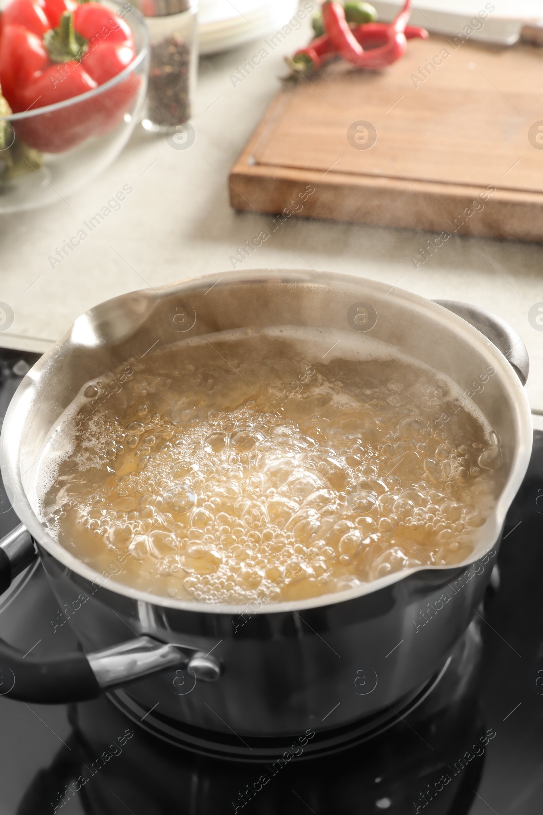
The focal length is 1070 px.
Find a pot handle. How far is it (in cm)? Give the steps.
Location: (494, 333)
Edges: (434, 300), (529, 365)
Size in the image = √((529 - 434)² + (365 - 300)²) = 115 px
True size ≈ 5.2 cm
Distance = focal length · true size / size in the image = 1070 · 5.2 / 115 = 48.4 cm
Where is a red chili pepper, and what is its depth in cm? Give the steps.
Location: (360, 36)
Edges: (291, 60), (424, 29)
Size in the image = √((424 - 291)² + (60 - 29)²) = 137 px
True size ≈ 9.5 cm
Distance = focal length · true size / size in the image = 1070 · 9.5 / 137 = 74.2 cm
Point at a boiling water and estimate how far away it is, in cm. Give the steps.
Location: (268, 469)
Edges: (37, 482), (500, 459)
Size in the image = √((500 - 37)² + (482 - 459)²) = 464 px
True size ≈ 20.6 cm
Distance = focal length · true size / size in the image = 1070 · 20.6 / 464 = 47.5 cm
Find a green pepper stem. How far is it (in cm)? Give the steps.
Location: (64, 41)
Edges: (63, 61), (66, 11)
Size in the image = √((66 - 63)² + (61 - 11)²) = 50 px
True size ≈ 3.0 cm
Distance = focal length · true size / size in the image = 1070 · 3.0 / 50 = 64.2 cm
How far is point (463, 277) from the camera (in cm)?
61.9
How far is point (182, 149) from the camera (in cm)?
72.7
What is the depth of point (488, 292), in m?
0.61
